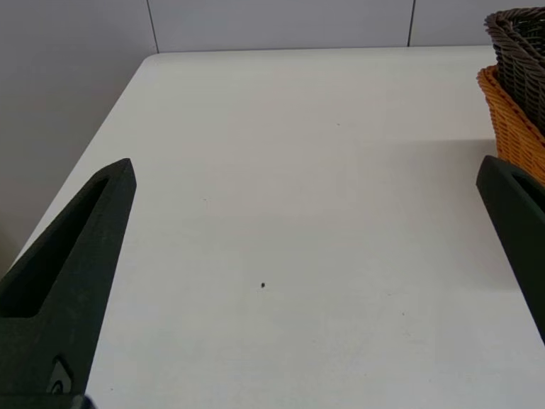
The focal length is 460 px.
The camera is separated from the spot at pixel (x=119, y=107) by 60.4 centimeters.
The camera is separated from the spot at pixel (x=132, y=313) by 35.3 centimeters.
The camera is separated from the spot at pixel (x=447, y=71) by 63.9 centimeters.
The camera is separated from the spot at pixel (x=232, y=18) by 70.3 centimeters.
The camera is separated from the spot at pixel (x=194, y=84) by 64.4 centimeters.
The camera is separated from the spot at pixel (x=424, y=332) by 32.8 centimeters.
